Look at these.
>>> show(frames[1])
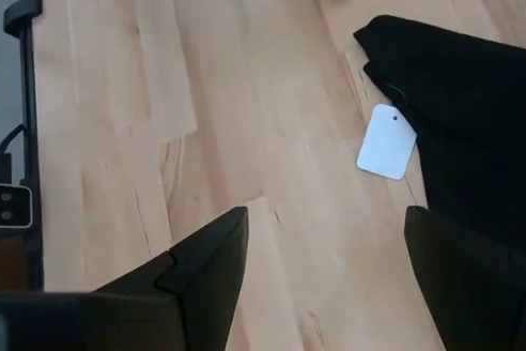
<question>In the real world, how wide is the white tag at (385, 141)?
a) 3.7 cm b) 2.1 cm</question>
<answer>a</answer>
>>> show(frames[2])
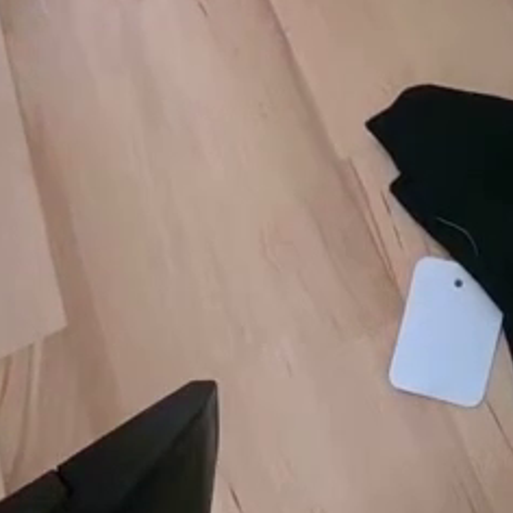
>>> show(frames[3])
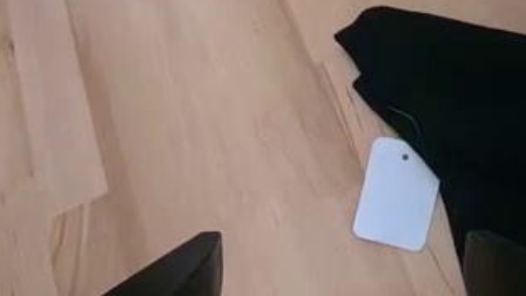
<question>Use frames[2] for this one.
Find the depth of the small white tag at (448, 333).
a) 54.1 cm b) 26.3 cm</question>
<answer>b</answer>
